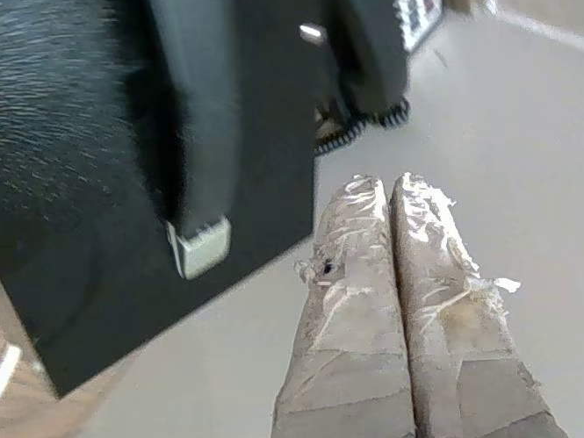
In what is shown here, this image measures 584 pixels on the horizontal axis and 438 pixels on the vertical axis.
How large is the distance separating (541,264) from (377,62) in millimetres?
205

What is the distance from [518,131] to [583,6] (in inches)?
4.43

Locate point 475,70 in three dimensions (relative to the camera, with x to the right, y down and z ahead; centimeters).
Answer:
(17.5, -14.1, 52.6)

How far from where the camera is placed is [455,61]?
540 millimetres

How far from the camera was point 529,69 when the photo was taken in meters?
0.501

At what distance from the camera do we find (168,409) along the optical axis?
1.591 ft

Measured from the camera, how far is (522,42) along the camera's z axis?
0.517m

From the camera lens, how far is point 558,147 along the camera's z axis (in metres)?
0.456

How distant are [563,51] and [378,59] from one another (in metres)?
0.182

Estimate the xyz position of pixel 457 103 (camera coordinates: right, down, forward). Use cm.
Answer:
(15.5, -10.8, 51.8)

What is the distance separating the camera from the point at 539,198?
1.458 ft

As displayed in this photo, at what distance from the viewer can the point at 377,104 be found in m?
0.500

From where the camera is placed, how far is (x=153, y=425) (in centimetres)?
48.4

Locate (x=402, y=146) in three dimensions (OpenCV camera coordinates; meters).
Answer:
(0.104, -0.068, 0.522)

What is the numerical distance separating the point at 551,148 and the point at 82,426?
471 mm

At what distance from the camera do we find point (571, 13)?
0.467 meters
